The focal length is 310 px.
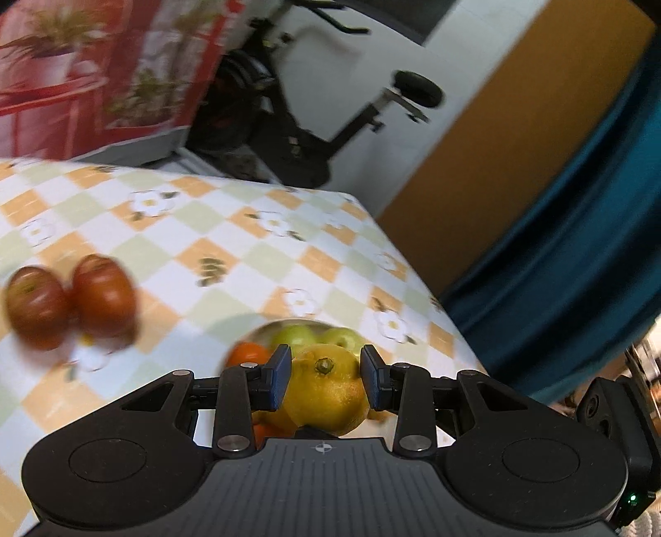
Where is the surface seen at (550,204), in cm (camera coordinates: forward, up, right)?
(67.0, 20.8, 62.4)

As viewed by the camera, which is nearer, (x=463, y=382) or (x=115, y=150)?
(x=463, y=382)

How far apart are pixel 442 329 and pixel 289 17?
150.2cm

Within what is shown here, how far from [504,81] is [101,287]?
89.9 cm

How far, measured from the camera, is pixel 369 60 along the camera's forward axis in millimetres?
1106

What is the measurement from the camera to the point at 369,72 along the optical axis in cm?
113.5

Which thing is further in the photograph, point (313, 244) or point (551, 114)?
point (551, 114)

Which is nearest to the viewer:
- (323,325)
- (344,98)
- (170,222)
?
(323,325)

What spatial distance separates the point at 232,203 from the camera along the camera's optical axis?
420 mm

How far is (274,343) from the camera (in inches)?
10.03

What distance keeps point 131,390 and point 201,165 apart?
124.5cm

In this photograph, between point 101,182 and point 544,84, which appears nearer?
point 101,182

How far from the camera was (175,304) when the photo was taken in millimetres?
270

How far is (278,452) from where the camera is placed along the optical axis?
0.06 meters

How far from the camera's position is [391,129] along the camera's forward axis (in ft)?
4.10

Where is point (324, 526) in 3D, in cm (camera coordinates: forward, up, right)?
(3.9, -4.0, 0.0)

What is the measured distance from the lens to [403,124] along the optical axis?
4.010 feet

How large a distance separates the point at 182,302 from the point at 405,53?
4.447ft

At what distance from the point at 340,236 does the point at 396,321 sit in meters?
0.17

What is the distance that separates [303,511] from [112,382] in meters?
0.22

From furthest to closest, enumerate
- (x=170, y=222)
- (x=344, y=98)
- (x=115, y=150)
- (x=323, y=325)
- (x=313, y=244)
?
(x=344, y=98), (x=115, y=150), (x=313, y=244), (x=170, y=222), (x=323, y=325)

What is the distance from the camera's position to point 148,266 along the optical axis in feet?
0.91

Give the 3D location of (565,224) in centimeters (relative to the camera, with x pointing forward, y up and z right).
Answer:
(57.4, 13.5, 58.8)
